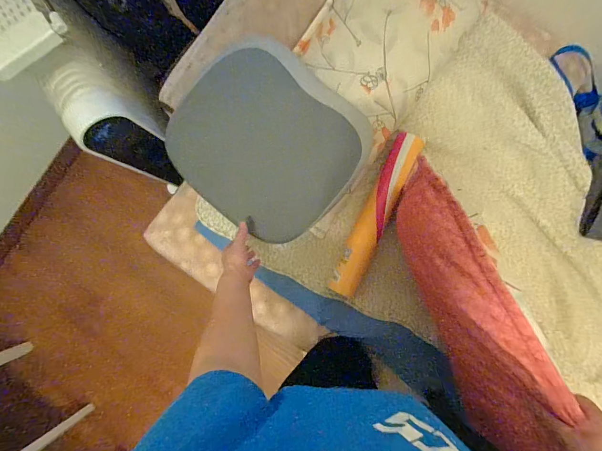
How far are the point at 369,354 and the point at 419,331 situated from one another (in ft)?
0.459

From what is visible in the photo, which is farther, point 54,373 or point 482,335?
point 54,373

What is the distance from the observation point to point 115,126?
698 millimetres

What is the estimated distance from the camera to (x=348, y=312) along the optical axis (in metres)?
0.774

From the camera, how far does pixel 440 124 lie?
79.5 cm

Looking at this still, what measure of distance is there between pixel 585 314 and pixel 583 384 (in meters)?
0.152

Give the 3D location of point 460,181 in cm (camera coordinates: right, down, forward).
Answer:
(39.3, -10.9, 79.4)

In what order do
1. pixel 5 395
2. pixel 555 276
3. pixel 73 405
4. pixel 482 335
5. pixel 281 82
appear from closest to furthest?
pixel 482 335
pixel 281 82
pixel 555 276
pixel 5 395
pixel 73 405

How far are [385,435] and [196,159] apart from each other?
59.3 centimetres

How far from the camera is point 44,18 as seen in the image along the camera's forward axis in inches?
22.19

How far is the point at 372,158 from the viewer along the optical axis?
0.724 m

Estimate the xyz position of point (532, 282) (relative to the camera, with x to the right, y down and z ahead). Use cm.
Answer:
(54.5, 13.4, 75.8)

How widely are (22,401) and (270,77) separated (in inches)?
49.14

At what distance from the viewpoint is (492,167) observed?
77.2cm

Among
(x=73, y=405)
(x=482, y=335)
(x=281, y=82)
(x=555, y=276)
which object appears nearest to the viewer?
(x=482, y=335)

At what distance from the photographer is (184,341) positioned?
1.030 meters

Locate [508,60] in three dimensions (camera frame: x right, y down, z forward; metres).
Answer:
(0.494, -0.393, 0.766)

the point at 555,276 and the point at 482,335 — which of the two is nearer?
the point at 482,335

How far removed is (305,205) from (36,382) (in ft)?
3.570

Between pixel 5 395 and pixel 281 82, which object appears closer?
pixel 281 82

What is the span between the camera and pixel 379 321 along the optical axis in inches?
30.29

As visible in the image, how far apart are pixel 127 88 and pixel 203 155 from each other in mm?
276

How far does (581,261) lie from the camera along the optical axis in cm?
73.4
